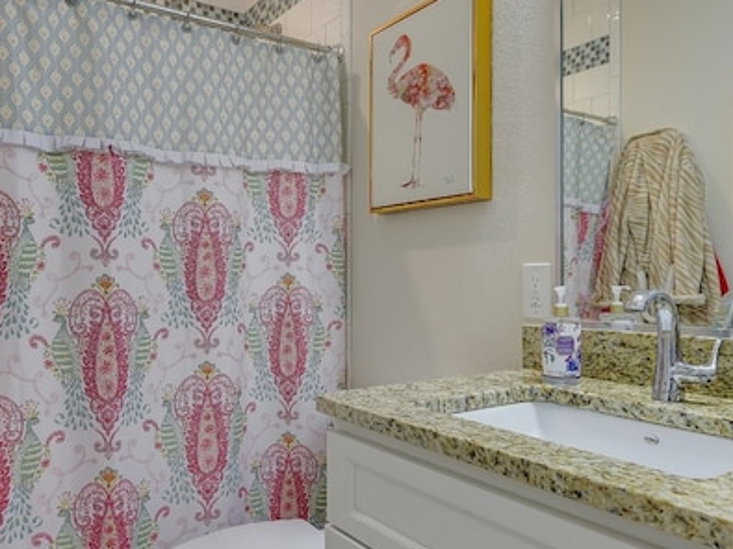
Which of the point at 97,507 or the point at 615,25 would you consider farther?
the point at 97,507

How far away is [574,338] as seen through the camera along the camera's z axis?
1.17 metres

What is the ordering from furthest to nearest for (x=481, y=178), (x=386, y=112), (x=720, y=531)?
(x=386, y=112) > (x=481, y=178) > (x=720, y=531)

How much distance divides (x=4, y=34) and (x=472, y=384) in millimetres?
1322

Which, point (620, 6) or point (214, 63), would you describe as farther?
point (214, 63)

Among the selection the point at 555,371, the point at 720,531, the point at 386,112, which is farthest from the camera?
the point at 386,112

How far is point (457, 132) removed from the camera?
57.9 inches

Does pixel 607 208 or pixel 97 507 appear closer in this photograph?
pixel 607 208

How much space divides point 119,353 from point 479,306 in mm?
918

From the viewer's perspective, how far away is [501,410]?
3.65 feet

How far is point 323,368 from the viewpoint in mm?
1893

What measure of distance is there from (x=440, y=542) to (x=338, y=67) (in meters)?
1.52

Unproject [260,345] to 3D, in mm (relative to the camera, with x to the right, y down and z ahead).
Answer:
(-307, 208, 1788)

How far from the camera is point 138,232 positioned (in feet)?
5.29

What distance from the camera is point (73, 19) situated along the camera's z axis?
1.53 metres

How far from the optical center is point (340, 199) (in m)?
1.94

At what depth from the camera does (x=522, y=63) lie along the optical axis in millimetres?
1372

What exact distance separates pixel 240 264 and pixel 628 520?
4.37ft

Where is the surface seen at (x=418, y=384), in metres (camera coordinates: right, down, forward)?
(0.10, 0.21, 1.19)

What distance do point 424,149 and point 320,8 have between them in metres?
0.83

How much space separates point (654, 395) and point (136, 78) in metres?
1.42

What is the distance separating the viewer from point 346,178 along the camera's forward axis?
1958 mm

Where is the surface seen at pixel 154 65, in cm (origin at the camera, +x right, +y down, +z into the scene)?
(-56, -55, 164)
